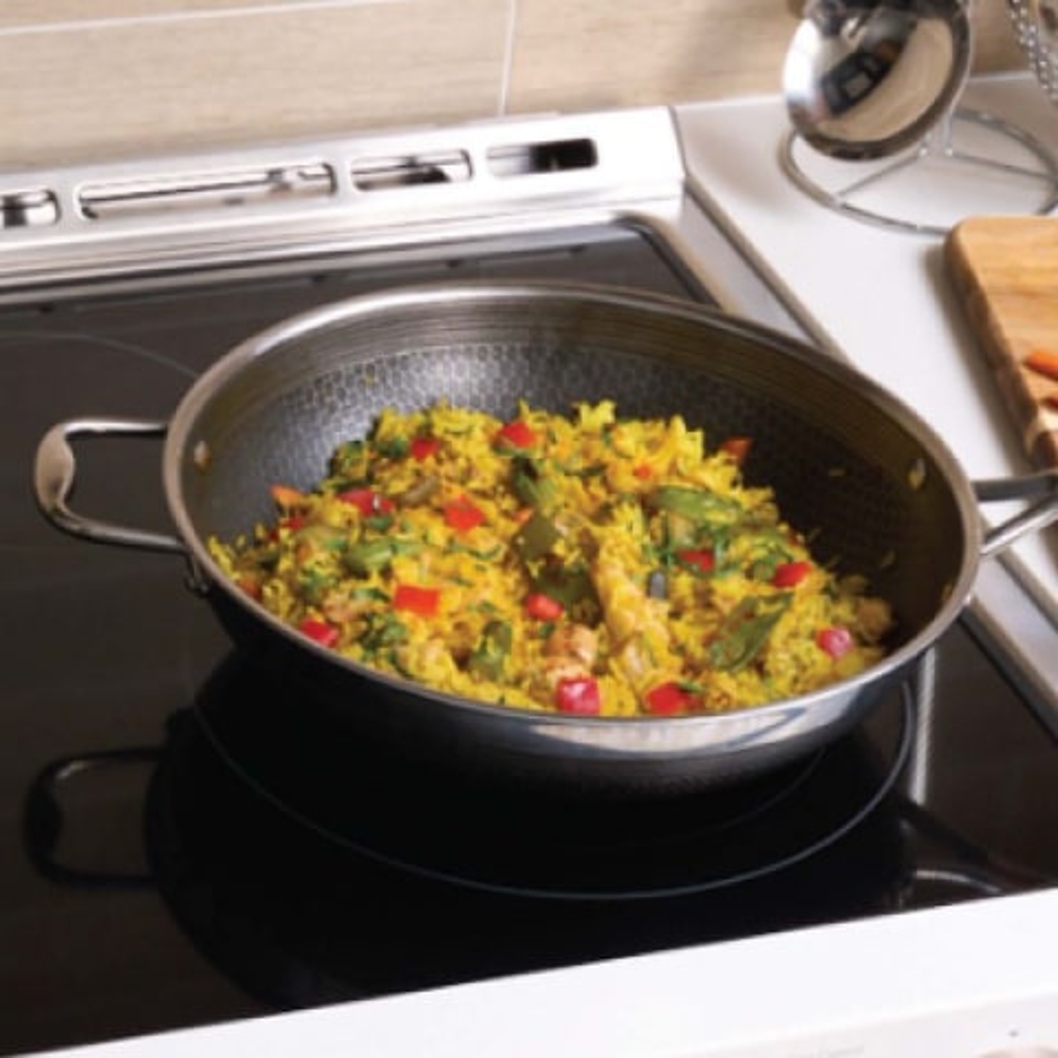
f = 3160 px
Query: Find the distance between point (962, 787) and the camera.
Result: Roughly 1169 mm.
Query: Between point (942, 867) and point (472, 111), how much farther out is the latter?
Result: Roughly 384 mm.
Query: Depth reading at the stir fry food at pixel (560, 567)?
Result: Roughly 1206 mm.
Query: At what distance from the camera does the pan rim at pixel (567, 294) appear?
Result: Roughly 1292 mm.
Query: Range to point (774, 618)?
Result: Roughly 1177 mm.
Query: In three-dimensional space, how far apart are the stir fry food at pixel (560, 567) and the pan rim at pixel (567, 294)?
Result: Roughly 141 mm.
